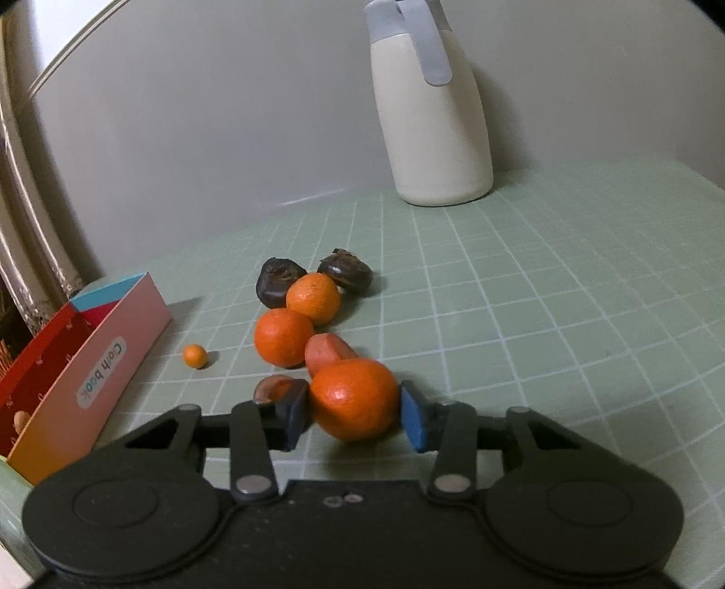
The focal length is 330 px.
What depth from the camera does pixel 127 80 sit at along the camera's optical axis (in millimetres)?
404

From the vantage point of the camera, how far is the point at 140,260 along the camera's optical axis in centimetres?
62.3

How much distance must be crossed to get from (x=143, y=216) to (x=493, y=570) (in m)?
0.72

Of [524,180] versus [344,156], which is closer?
[524,180]

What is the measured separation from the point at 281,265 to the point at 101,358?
175 mm

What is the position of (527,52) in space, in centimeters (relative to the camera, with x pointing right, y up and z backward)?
(25.4, 37.3, -33.6)

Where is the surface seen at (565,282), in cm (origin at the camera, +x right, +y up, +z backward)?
(15.3, 1.9, -20.8)

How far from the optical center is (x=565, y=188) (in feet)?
1.12

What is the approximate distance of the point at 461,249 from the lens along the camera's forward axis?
0.28m

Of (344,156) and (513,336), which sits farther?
(344,156)

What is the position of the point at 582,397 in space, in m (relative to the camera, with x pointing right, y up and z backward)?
(0.113, -0.044, -0.134)

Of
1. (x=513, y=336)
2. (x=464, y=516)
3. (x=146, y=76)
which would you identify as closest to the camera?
(x=464, y=516)

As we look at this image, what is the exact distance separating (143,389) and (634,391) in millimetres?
337

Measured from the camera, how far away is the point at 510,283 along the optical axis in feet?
0.74

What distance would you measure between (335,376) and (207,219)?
0.52 m

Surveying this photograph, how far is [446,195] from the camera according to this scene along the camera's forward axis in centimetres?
36.1

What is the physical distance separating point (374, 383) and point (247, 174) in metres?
0.48

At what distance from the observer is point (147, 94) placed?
42.3 cm

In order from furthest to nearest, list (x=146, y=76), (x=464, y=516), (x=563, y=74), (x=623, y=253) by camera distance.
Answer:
(x=146, y=76)
(x=563, y=74)
(x=623, y=253)
(x=464, y=516)

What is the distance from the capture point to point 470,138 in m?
0.32

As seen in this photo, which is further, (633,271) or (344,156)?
(344,156)

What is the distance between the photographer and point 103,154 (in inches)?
19.22

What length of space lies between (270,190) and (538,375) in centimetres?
48.3
